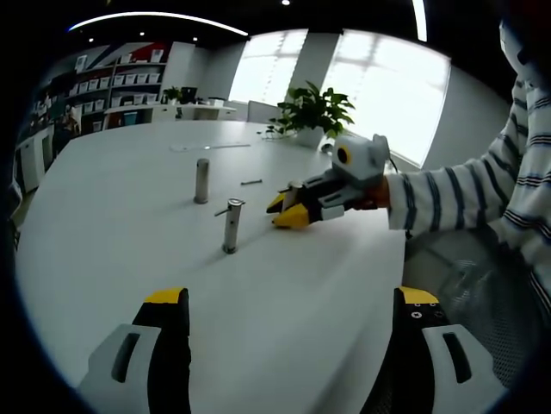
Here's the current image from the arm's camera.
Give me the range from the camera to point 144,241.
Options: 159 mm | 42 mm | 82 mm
159 mm
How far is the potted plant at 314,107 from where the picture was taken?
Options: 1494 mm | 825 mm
825 mm
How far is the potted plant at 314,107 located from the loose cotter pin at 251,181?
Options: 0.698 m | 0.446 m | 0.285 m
0.698 m
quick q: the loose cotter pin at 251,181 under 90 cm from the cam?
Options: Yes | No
Yes
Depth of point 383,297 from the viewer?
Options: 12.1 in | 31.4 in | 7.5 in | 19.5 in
7.5 in
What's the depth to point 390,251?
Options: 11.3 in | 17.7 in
11.3 in
